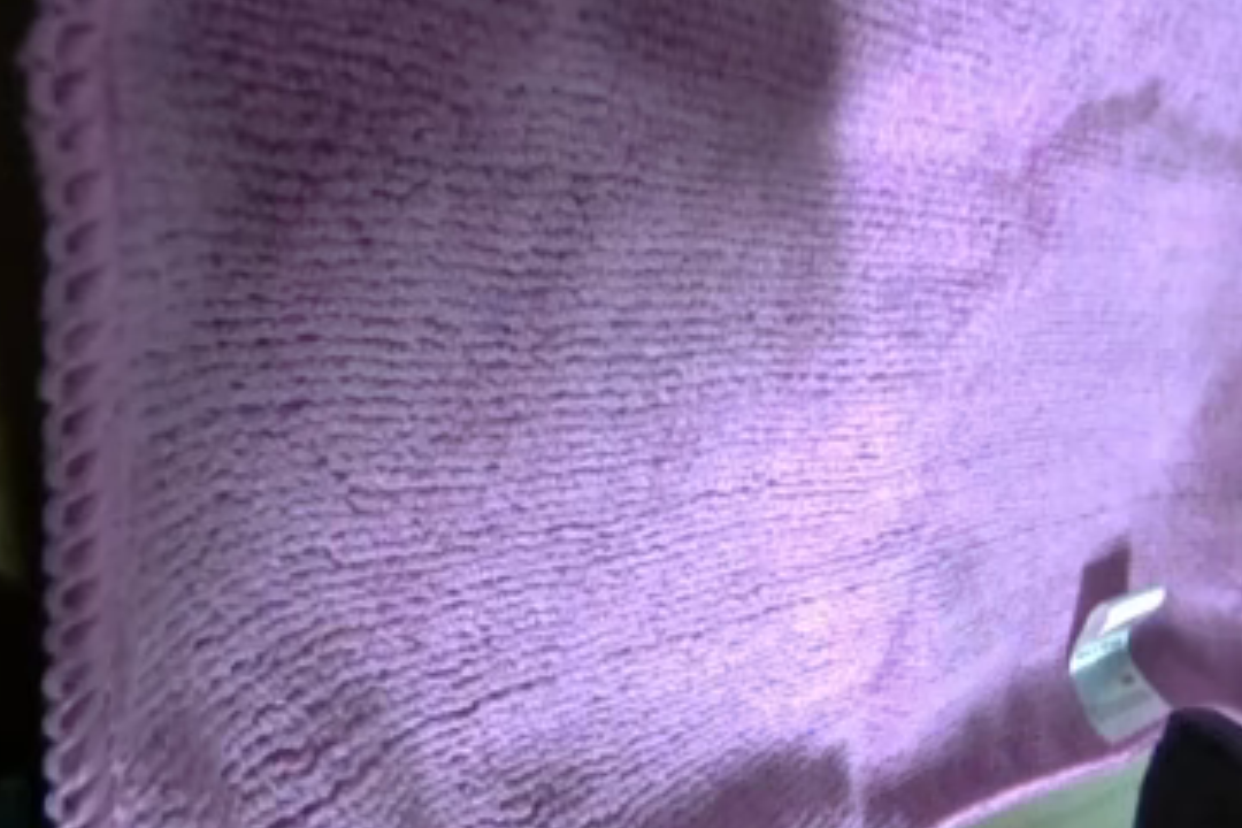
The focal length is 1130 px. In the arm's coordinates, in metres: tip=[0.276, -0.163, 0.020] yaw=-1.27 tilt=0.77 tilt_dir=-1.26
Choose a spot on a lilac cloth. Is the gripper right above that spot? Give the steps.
Lilac cloth: pixel (712, 122)
Where the gripper would land: (404, 600)
Offset right in the picture ≈ 0.046 m
Offset up in the picture ≈ 0.042 m
Picture right, in the arm's axes = (cos(yaw), sin(yaw)) = (cos(-1.27), sin(-1.27)) = (0.296, -0.955)
Picture up, in the arm's axes = (-sin(yaw), cos(yaw)) = (0.955, 0.296)
Move = offset right · picture right + offset up · picture up = 0.046 · (0.296, -0.955) + 0.042 · (0.955, 0.296) = (0.054, -0.031) m
New position = tip + move = (0.276, -0.163) + (0.054, -0.031) = (0.330, -0.194) m
Length of the move = √(0.054² + (-0.031)²) = 0.062 m
Lined up (within 0.02 m)? 0.062 ≥ 0.02, so no
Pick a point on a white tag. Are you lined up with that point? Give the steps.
White tag: pixel (1126, 705)
Where the gripper would land: (404, 600)
Offset right in the picture ≈ 0.178 m
Offset up in the picture ≈ -0.113 m
Picture right, in the arm's axes = (cos(yaw), sin(yaw)) = (cos(-1.27), sin(-1.27)) = (0.296, -0.955)
Picture up, in the arm's axes = (-sin(yaw), cos(yaw)) = (0.955, 0.296)
Move = offset right · picture right + offset up · picture up = 0.178 · (0.296, -0.955) + (-0.113) · (0.955, 0.296) = (-0.055, -0.203) m
New position = tip + move = (0.276, -0.163) + (-0.055, -0.203) = (0.221, -0.366) m
Length of the move = √((-0.055)² + (-0.203)²) = 0.210 m
Lined up (within 0.02 m)? 0.210 ≥ 0.02, so no
